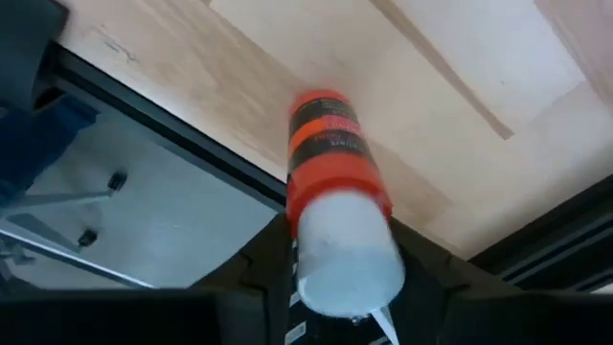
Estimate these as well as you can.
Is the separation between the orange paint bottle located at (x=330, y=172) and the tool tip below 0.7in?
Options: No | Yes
No
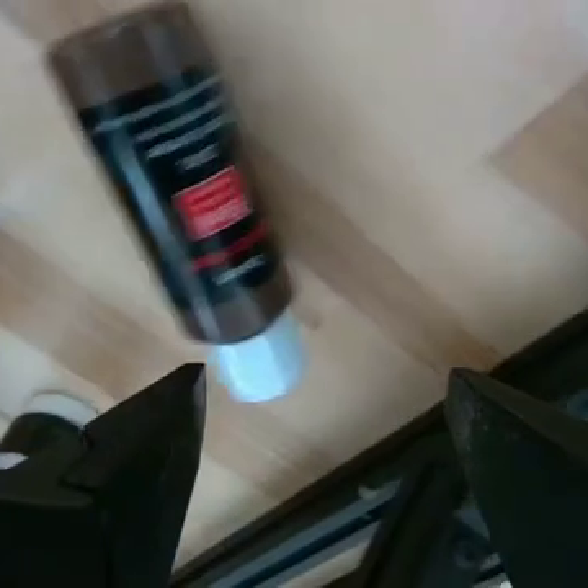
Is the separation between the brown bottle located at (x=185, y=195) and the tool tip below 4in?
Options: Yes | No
Yes
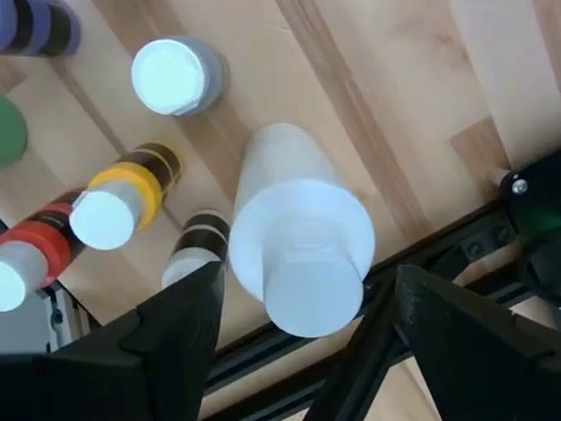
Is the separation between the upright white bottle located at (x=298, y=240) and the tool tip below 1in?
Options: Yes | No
Yes
